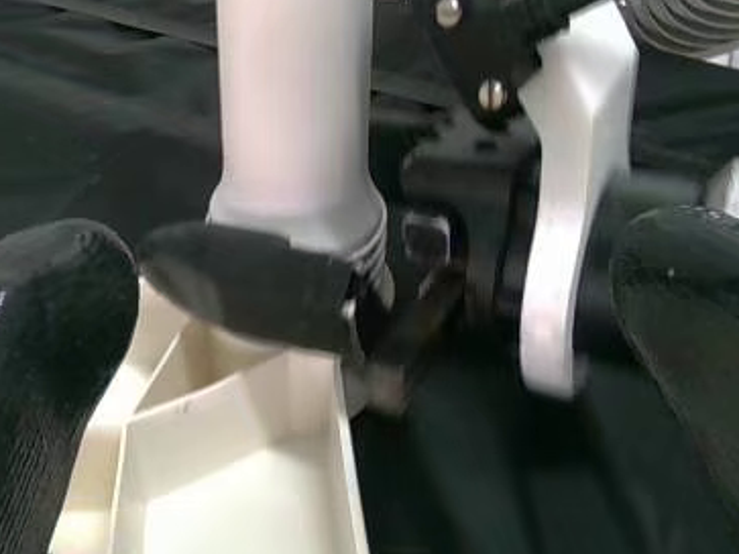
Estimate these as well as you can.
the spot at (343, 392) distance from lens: 8.9 in
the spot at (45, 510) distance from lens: 3.0 in
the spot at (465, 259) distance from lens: 9.1 in
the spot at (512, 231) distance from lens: 8.7 in
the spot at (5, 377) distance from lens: 2.7 in
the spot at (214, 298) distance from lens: 9.0 in
